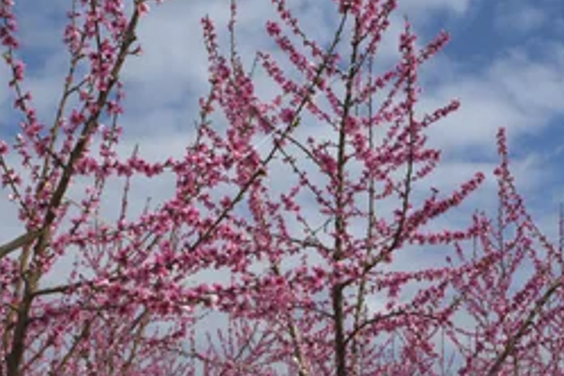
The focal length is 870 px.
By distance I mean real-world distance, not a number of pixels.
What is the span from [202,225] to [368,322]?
4.52 meters

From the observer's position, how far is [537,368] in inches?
724

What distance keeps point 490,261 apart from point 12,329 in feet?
16.3

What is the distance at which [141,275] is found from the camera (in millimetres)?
4748

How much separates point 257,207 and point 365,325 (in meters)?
1.85

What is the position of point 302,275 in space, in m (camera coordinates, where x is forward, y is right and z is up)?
(5.46, 0.13, -0.56)

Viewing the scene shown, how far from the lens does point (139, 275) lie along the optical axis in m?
4.74

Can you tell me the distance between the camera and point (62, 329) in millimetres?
5649

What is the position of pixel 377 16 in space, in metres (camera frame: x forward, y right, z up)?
(9.22, 0.99, 1.76)

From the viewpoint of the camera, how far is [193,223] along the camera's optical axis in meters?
5.00

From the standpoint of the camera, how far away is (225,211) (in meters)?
5.11

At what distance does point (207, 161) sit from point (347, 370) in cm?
565

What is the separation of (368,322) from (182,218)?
15.2 feet

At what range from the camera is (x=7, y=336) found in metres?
6.02

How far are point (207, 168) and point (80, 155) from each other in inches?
29.2

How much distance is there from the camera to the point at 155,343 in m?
6.93

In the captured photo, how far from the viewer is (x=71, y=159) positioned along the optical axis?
510 cm

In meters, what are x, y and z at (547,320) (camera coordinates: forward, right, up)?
(9.88, 3.05, -1.53)
